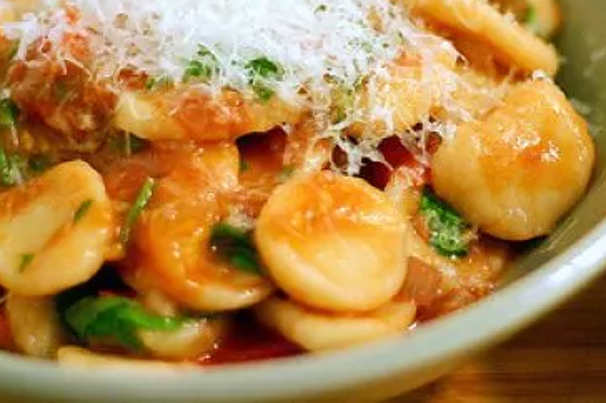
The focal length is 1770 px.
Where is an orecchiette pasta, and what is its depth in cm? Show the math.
Pixel: (198, 115)
Edges: (115, 115), (302, 115)
Size in pixels = 302 - 115 = 187 px
True size: about 2.7 cm
Depth = focal length * true size / size in pixels = 1770 * 2.7 / 187 = 25.6 cm
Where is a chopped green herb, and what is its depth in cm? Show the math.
Pixel: (115, 320)
Edges: (64, 317), (180, 327)
Size in pixels = sqrt((180 - 64)^2 + (327 - 317)^2) = 116 px
True size: about 1.6 cm
Depth = focal length * true size / size in pixels = 1770 * 1.6 / 116 = 24.4 cm
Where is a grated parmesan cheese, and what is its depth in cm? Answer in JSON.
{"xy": [240, 19], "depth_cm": 26.3}
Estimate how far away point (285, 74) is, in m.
0.26
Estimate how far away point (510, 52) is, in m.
0.28
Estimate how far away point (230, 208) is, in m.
0.25
